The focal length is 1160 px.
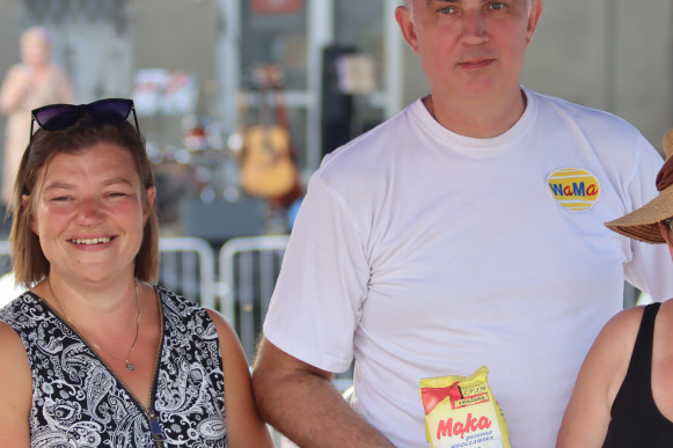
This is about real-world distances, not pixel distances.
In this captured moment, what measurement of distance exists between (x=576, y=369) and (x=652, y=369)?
0.93 feet

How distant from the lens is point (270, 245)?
28.5 feet

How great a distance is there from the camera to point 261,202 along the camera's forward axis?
10206mm

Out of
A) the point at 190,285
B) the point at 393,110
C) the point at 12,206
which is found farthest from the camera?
the point at 393,110

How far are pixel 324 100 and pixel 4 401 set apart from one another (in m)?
10.8

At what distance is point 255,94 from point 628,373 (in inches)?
479

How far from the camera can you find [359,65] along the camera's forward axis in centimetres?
1339

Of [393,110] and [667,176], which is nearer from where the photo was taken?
[667,176]

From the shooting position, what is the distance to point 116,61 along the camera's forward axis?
14.7 m

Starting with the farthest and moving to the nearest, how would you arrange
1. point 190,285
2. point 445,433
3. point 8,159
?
1. point 8,159
2. point 190,285
3. point 445,433

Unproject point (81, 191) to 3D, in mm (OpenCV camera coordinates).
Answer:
(-543, -69, 2524)

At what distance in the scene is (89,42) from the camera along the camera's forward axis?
14.7 meters

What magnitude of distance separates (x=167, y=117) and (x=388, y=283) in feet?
39.7

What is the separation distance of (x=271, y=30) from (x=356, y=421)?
41.4ft

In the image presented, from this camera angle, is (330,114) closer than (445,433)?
No

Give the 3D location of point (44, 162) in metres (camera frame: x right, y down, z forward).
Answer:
(-0.63, -0.13, 2.56)

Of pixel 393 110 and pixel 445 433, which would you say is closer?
pixel 445 433

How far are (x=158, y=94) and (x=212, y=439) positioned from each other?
1228 cm

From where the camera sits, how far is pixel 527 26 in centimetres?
270

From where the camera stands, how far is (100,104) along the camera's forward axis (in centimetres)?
263

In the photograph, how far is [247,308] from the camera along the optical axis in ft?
24.7

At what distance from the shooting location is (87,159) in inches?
100

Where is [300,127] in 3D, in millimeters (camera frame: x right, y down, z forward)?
(-448, -1209, 14738)
